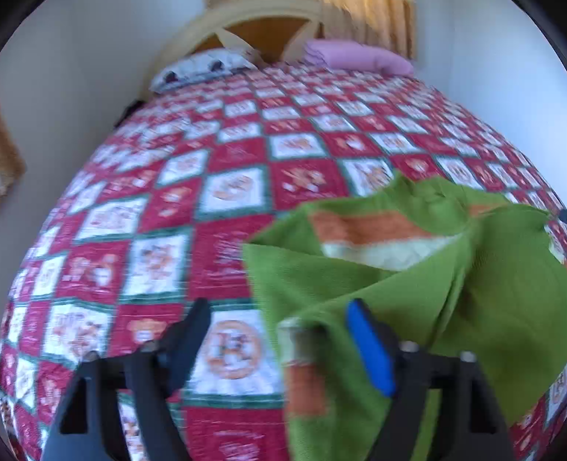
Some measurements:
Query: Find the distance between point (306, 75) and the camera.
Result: 791 mm.
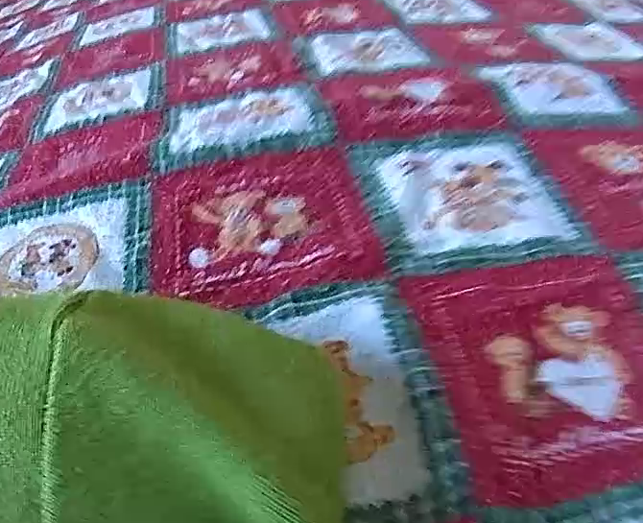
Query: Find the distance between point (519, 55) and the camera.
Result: 360 mm.
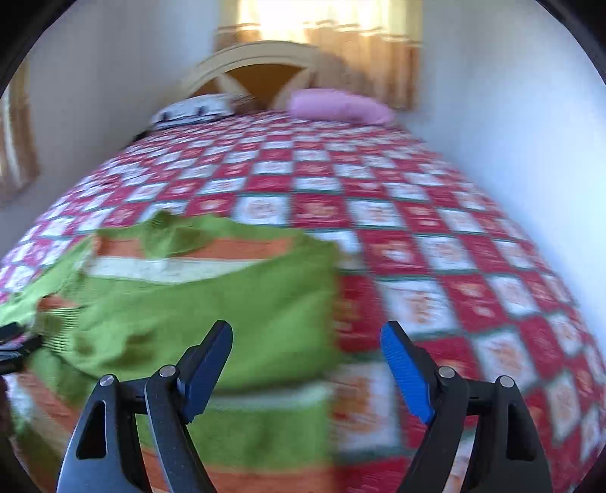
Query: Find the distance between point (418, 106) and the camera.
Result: 1242 mm.
